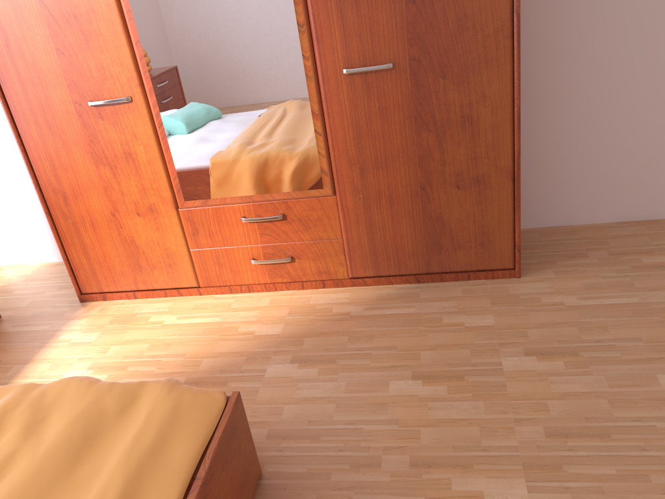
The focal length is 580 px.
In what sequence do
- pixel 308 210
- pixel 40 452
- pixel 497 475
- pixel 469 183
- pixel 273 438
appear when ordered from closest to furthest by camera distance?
pixel 40 452 → pixel 497 475 → pixel 273 438 → pixel 469 183 → pixel 308 210

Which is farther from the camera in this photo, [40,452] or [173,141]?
[173,141]

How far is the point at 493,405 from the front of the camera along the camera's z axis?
68.4 inches

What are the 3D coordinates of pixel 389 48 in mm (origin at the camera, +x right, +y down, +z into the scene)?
(200, -707, 2027)

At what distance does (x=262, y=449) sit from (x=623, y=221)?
1.96 metres

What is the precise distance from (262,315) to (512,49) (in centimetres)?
139

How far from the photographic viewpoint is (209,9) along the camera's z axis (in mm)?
2047

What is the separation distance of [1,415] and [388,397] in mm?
1088

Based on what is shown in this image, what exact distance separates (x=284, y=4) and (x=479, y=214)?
1.06m

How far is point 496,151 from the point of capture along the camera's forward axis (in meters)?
2.14

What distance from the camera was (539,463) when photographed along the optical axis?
5.01 feet

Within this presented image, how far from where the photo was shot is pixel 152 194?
2423mm

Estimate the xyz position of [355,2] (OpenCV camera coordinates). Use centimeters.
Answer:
(8, -85, 198)

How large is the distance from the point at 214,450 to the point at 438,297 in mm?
1245

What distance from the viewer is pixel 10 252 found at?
3.24 meters

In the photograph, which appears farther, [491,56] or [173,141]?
[173,141]

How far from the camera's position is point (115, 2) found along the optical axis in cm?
209

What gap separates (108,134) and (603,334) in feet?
6.59

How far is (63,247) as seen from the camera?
103 inches

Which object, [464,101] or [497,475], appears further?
[464,101]

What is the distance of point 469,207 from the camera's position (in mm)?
2257

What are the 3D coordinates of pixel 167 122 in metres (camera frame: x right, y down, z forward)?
(-0.65, -0.50, 2.26)

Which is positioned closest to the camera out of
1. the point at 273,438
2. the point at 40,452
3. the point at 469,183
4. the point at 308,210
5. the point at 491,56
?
the point at 40,452
